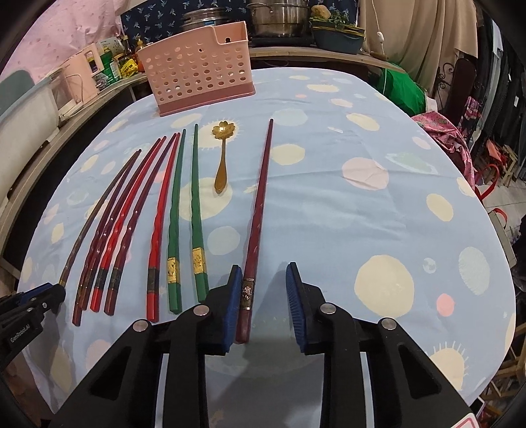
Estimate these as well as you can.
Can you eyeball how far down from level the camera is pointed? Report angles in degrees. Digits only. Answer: 53
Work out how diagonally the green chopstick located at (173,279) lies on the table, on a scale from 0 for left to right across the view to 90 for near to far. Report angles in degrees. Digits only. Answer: 80
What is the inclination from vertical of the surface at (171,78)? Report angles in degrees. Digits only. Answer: 1
